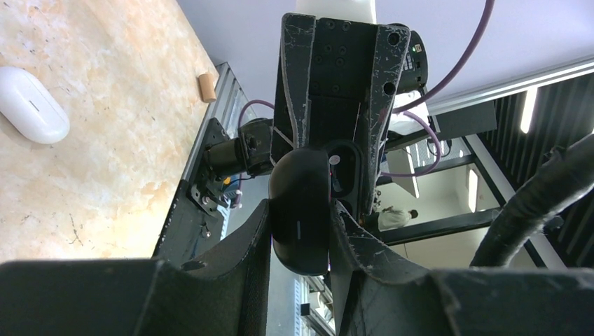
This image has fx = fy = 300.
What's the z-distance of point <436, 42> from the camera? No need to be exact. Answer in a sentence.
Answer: The range from the camera to point <436, 42> is 71 centimeters.
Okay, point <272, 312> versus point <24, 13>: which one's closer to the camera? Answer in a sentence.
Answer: For point <272, 312> versus point <24, 13>, closer to the camera is point <24, 13>.
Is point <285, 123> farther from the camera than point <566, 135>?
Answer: no
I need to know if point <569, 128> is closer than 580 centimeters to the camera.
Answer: yes
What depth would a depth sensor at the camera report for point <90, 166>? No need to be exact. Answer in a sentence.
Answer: The range from the camera to point <90, 166> is 31 centimeters.
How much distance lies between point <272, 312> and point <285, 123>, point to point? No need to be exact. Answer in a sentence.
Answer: In the real scene, point <272, 312> and point <285, 123> are separated by 53 centimeters, point to point.
